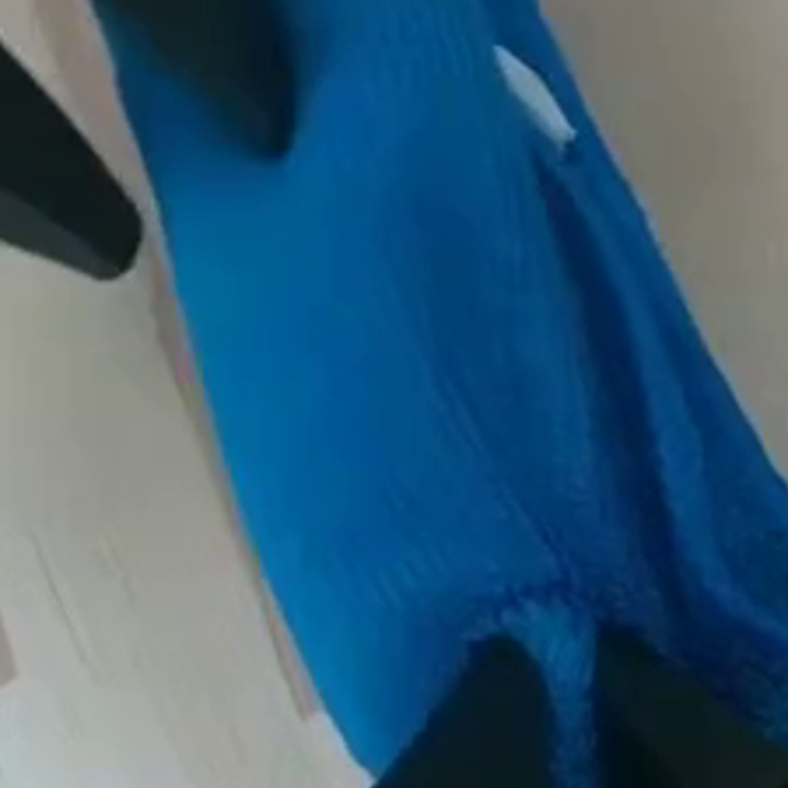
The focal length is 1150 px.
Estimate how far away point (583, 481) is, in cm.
10.1
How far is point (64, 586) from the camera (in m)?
0.147
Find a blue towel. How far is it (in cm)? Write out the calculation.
Position in the image: (502, 467)
Edge pixels: (251, 535), (684, 306)
Apparent size = √((684 - 251)² + (535 - 306)²) = 490 px
Real size ≈ 4.7 cm
Distance from the camera = focal length · real size / apparent size = 1150 · 4.7 / 490 = 11.0 cm
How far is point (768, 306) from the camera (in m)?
0.109
